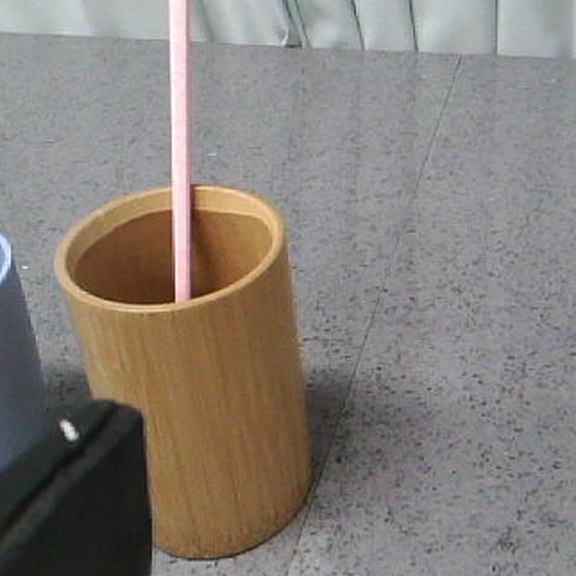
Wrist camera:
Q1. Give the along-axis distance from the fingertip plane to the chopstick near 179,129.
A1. 0.229 meters.

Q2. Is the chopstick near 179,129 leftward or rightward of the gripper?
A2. Left.

